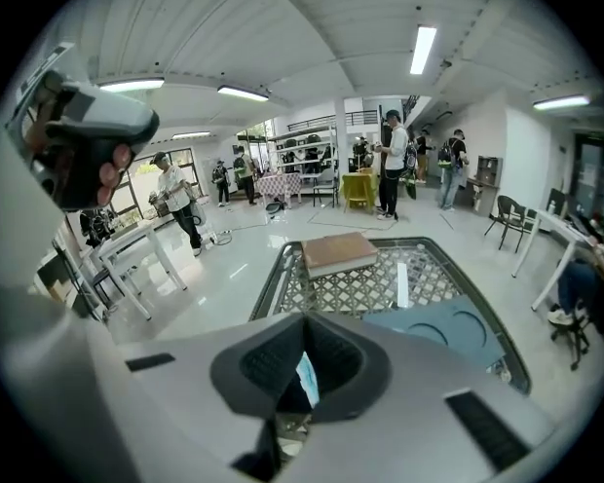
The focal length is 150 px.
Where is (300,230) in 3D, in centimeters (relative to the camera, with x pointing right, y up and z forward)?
(-2.2, 17.5, 228.7)

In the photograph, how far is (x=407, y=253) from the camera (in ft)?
1.497

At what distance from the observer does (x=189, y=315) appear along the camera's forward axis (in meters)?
1.043

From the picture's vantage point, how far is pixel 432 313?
0.616 ft

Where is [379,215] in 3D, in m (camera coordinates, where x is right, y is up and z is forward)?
(1.281, 0.426, 2.248)

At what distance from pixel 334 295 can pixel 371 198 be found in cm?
255.2

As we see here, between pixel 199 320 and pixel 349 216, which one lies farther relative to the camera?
pixel 349 216

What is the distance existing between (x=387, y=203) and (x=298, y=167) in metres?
2.876

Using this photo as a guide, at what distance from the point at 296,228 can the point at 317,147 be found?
2684 millimetres

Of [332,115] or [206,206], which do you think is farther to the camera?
[206,206]

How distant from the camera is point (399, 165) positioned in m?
1.694

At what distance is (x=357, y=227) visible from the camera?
211.2 cm

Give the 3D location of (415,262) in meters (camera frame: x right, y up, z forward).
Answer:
(0.375, -0.071, 0.413)

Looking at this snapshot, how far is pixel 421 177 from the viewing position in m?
3.722

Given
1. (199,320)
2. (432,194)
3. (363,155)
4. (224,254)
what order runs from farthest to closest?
(363,155)
(432,194)
(224,254)
(199,320)

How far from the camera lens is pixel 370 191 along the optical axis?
7.692 ft

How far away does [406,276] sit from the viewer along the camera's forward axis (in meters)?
0.374

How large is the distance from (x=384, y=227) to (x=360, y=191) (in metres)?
0.863

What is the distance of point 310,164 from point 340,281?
407.6cm

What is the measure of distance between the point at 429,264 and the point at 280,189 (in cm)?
320.1

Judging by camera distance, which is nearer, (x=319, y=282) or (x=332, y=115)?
(x=319, y=282)

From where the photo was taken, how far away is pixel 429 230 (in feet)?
5.726

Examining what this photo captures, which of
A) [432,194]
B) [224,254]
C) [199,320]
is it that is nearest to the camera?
[199,320]
